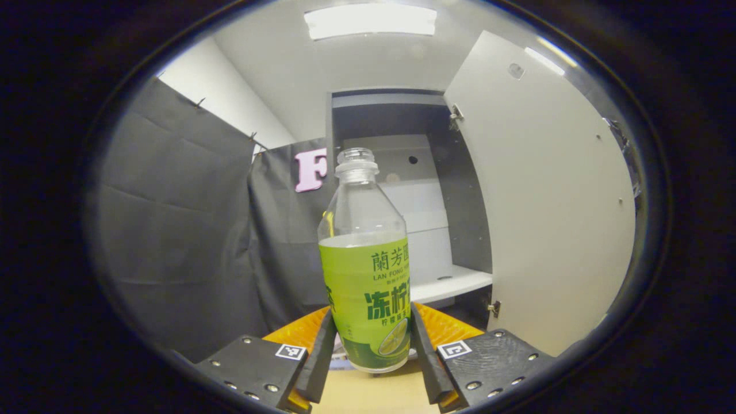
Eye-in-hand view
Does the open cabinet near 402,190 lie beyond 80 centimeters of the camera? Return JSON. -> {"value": false}
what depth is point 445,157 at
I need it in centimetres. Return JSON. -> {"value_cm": 56.8}
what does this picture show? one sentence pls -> A fisheye view of a gripper holding a green-labelled plastic bottle in front of an open cabinet.
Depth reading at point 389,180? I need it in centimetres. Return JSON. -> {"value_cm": 66.5}
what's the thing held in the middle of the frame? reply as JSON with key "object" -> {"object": "clear plastic bottle with a green label"}
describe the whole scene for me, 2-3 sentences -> A gripper with two dark jaws holds an uncapped clear bottle with a green label, seen through a fisheye lens. Behind it is an open cabinet with a pale door swung to the right, and dark cloth hangs on the left with a pink letter F near it. A bright ceiling light is on overhead.
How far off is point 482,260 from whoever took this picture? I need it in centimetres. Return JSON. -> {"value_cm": 41.1}
